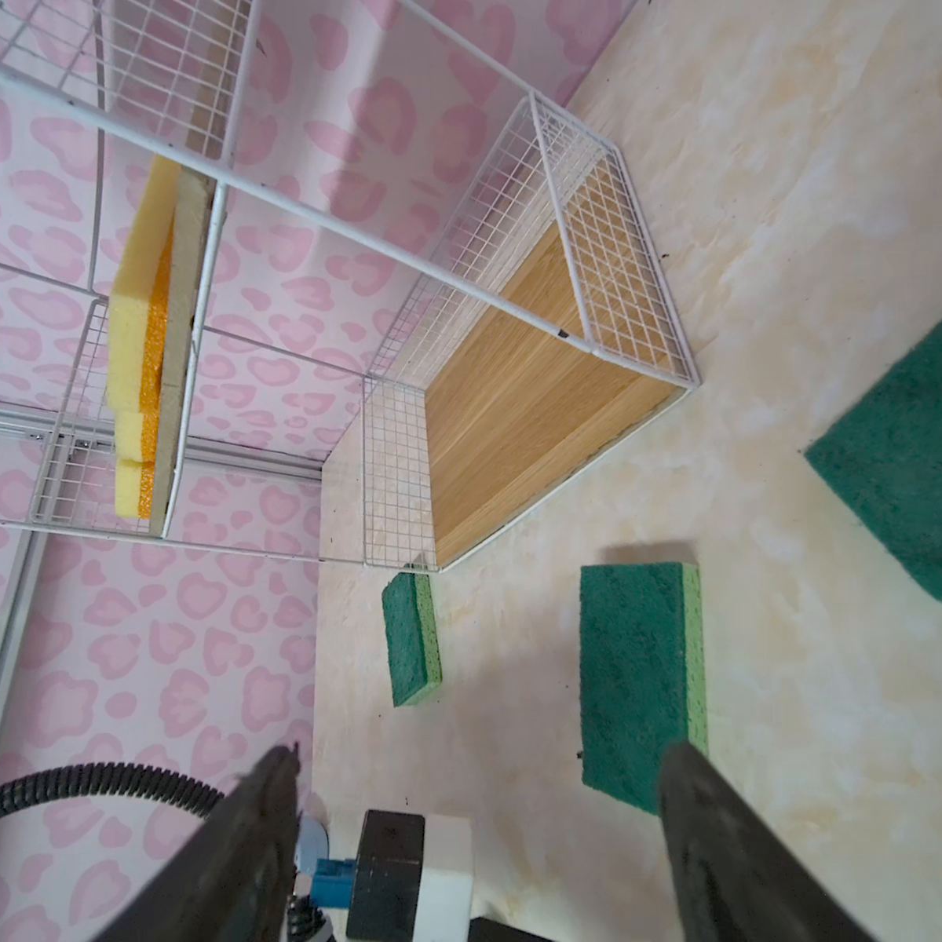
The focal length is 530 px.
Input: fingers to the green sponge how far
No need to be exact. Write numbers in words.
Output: Eight inches.
